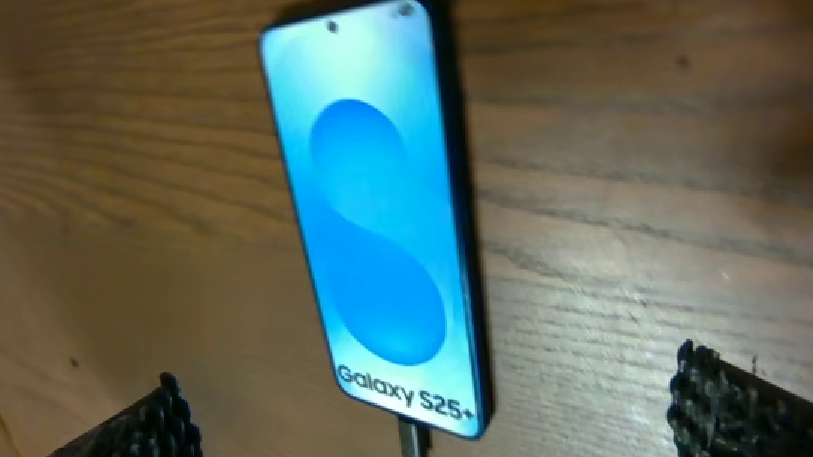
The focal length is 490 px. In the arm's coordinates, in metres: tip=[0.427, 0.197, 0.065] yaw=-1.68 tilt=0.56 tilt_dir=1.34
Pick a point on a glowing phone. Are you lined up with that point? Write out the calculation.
Glowing phone: at (362, 85)
Spot straight below the gripper: (542, 274)
Error right in the image ~ -0.059 m
Error up in the image ~ 0.056 m
Image right, in the arm's axes = (cos(yaw), sin(yaw)) = (cos(-1.68), sin(-1.68)) = (-0.109, -0.994)
Image up, in the arm's axes = (-sin(yaw), cos(yaw)) = (0.994, -0.109)
Move = error right * image right + error up * image up = -0.059 * (-0.109, -0.994) + 0.056 * (0.994, -0.109) = (0.062, 0.053) m
Target = tip + move = (0.427, 0.197) + (0.062, 0.053) = (0.489, 0.250) m
Distance to move = sqrt(0.062**2 + 0.053**2) = 0.082 m
Lined up (within 0.02 m)? 0.082 >= 0.02, so no
